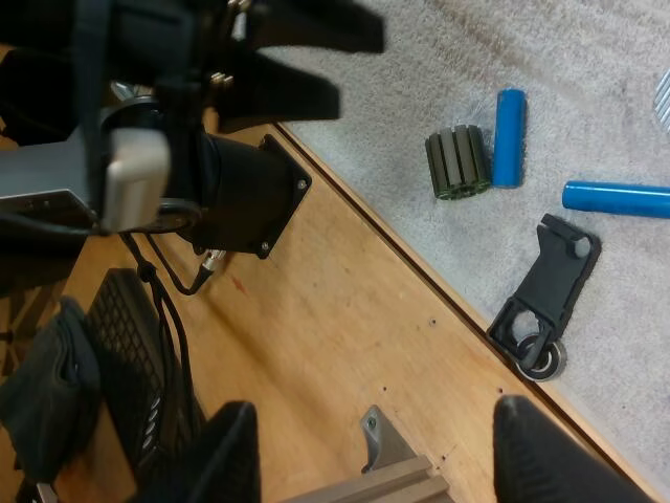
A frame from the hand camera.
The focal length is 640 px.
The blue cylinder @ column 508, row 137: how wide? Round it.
~2 cm
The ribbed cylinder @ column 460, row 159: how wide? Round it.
~4 cm
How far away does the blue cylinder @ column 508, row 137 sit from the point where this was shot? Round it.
~43 cm
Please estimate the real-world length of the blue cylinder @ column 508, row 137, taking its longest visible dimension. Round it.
~7 cm
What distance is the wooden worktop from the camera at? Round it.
~53 cm
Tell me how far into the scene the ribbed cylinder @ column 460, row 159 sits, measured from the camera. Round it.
~43 cm
